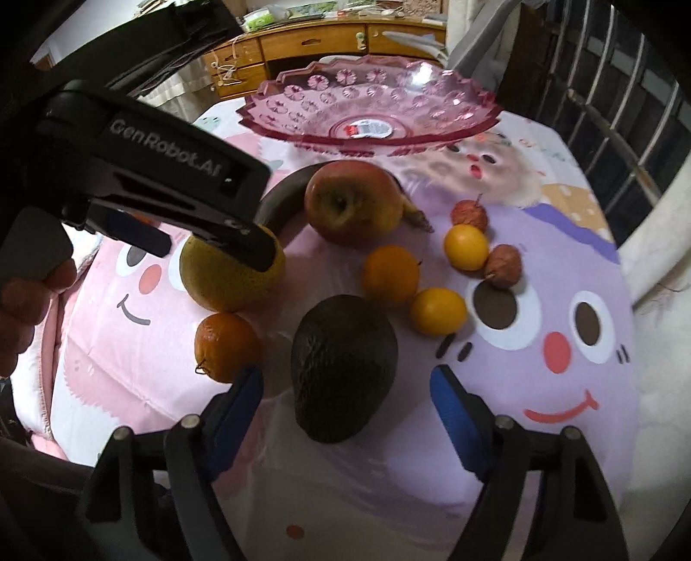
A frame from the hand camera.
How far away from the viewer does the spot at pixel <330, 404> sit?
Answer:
11.6 cm
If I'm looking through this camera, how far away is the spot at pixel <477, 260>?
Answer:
16.6 cm
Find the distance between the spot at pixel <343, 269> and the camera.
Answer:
19.5 cm
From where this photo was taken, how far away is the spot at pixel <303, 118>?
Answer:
26.6 cm
